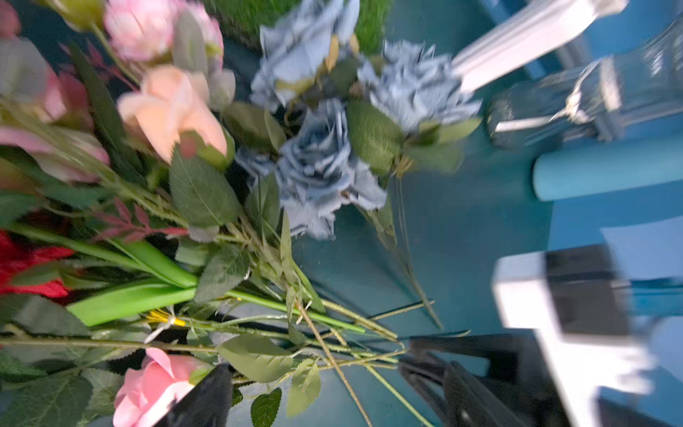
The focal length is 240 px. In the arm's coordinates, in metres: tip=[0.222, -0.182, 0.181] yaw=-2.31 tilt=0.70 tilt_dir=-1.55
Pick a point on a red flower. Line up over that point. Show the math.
Red flower: pixel (53, 289)
Going straight down, the gripper lands at: (257, 293)
Offset right in the picture ≈ -0.118 m
Offset up in the picture ≈ 0.020 m
Picture right, in the arm's axes = (cos(yaw), sin(yaw)) = (cos(-2.31), sin(-2.31)) = (-0.674, -0.739)
Picture up, in the arm's axes = (-sin(yaw), cos(yaw)) = (0.739, -0.674)
Move = offset right × picture right + offset up × picture up = -0.118 × (-0.674, -0.739) + 0.020 × (0.739, -0.674) = (0.094, 0.074) m
Target = tip + move = (0.222, -0.182) + (0.094, 0.074) = (0.316, -0.108) m
Distance to move = √(0.094² + 0.074²) = 0.120 m
Lined up to begin with (within 0.02 m)? 0.120 ≥ 0.02, so no
